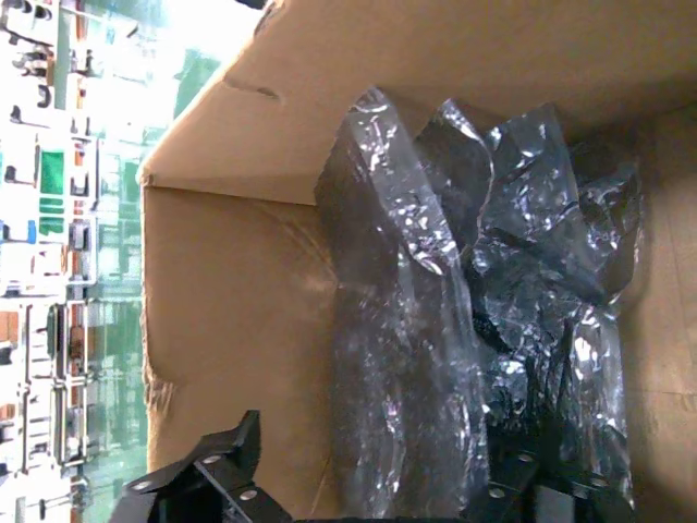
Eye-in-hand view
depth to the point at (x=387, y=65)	0.130 metres.
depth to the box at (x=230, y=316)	0.231 metres.
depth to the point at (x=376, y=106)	0.150 metres.
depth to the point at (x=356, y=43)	0.119 metres.
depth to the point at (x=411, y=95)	0.148 metres.
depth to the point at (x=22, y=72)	3.734 metres.
